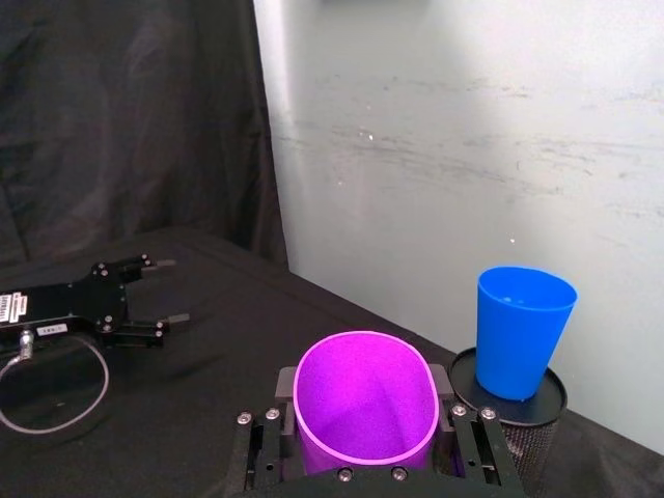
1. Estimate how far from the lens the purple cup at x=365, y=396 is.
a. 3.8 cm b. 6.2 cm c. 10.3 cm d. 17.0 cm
d. 17.0 cm
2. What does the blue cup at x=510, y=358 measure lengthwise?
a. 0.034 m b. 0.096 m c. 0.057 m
b. 0.096 m
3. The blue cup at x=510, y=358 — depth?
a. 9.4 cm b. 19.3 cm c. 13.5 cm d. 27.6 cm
d. 27.6 cm
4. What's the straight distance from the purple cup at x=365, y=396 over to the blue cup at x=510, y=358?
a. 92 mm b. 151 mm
b. 151 mm
